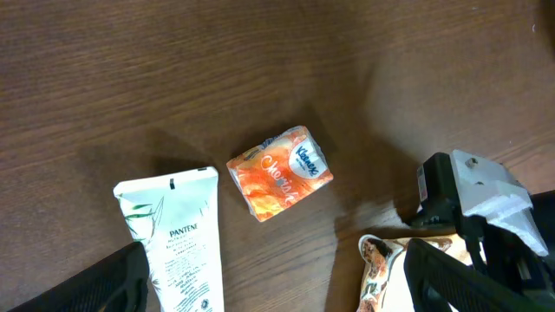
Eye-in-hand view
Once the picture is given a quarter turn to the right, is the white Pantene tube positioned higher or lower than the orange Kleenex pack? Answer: higher
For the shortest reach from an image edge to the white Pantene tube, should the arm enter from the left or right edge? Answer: left
